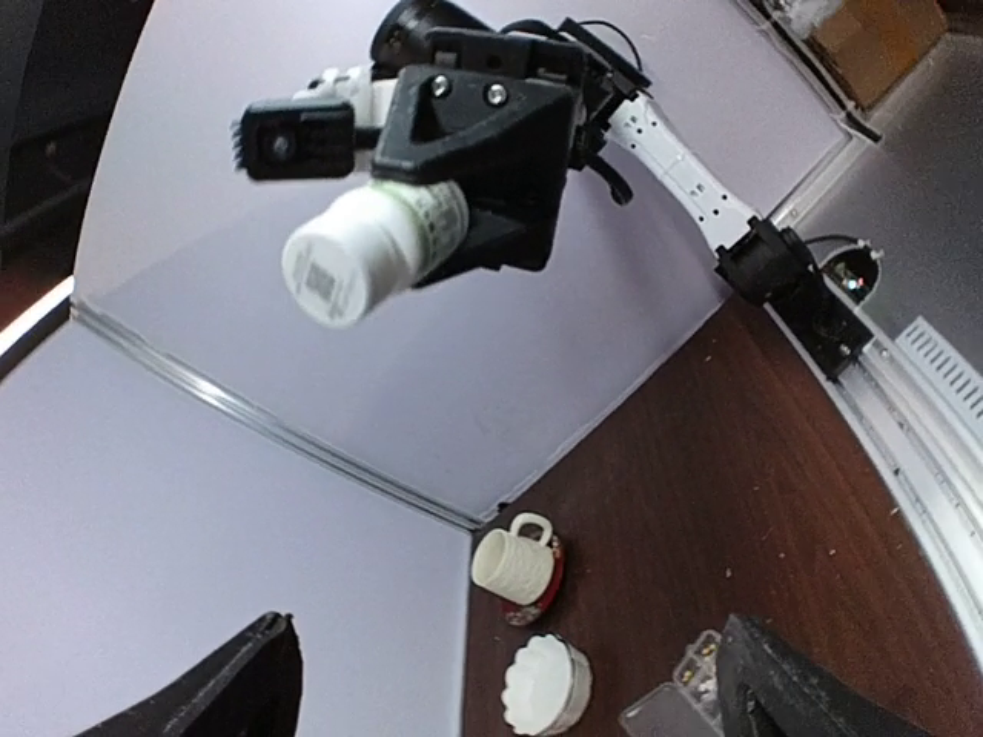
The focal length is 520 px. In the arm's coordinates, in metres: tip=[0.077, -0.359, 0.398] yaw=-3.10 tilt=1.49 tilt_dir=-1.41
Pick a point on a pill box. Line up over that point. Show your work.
Pill box: at (691, 685)
Where the gripper would land: (965, 718)
Error right in the image ≈ 0.024 m, after correcting for the viewing angle (in raw pixels, the point is left of the landing spot)
Error up in the image ≈ -0.013 m, after correcting for the viewing angle (in raw pixels, the point is above the landing spot)
Image right, in the arm's axes = (cos(yaw), sin(yaw)) = (cos(-3.10), sin(-3.10)) = (-0.999, -0.042)
Image up, in the arm's axes = (-sin(yaw), cos(yaw)) = (0.042, -0.999)
Move = error right * image right + error up * image up = 0.024 * (-0.999, -0.042) + (-0.013) * (0.042, -0.999) = (-0.025, 0.012) m
New position = tip + move = (0.077, -0.359) + (-0.025, 0.012) = (0.052, -0.347) m
Distance to move = sqrt((-0.025)^2 + 0.012^2) = 0.028 m
Lined up already (within 0.02 m)? 0.028 >= 0.02, so no
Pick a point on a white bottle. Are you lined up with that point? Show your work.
White bottle: at (370, 247)
Where the gripper would land: (965, 718)
Error right in the image ≈ 0.035 m, after correcting for the viewing angle (in raw pixels, the point is left of the landing spot)
Error up in the image ≈ 0.054 m
Image right, in the arm's axes = (cos(yaw), sin(yaw)) = (cos(-3.10), sin(-3.10)) = (-0.999, -0.042)
Image up, in the arm's axes = (-sin(yaw), cos(yaw)) = (0.042, -0.999)
Move = error right * image right + error up * image up = 0.035 * (-0.999, -0.042) + 0.054 * (0.042, -0.999) = (-0.033, -0.055) m
New position = tip + move = (0.077, -0.359) + (-0.033, -0.055) = (0.044, -0.414) m
Distance to move = sqrt((-0.033)^2 + (-0.055)^2) = 0.064 m
Lined up (within 0.02 m)? 0.064 >= 0.02, so no
